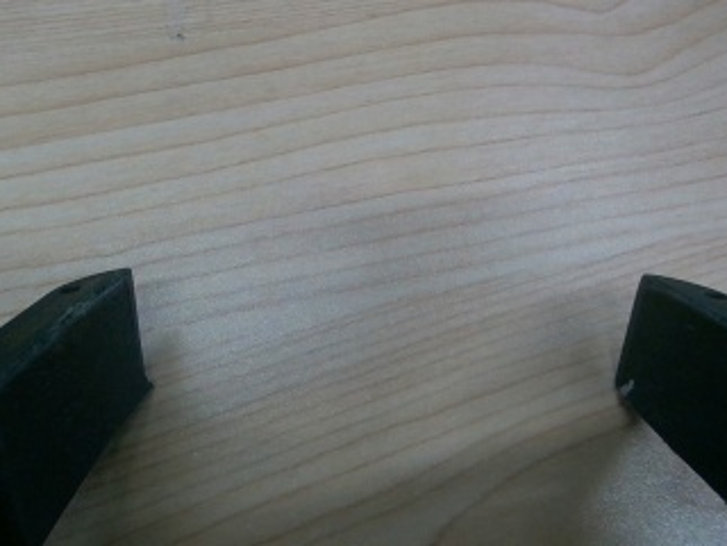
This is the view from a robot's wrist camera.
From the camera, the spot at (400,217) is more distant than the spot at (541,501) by 2.3 cm.
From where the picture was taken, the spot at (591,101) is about 13.0 cm away.
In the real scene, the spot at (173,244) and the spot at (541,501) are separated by 8.9 cm, point to point.
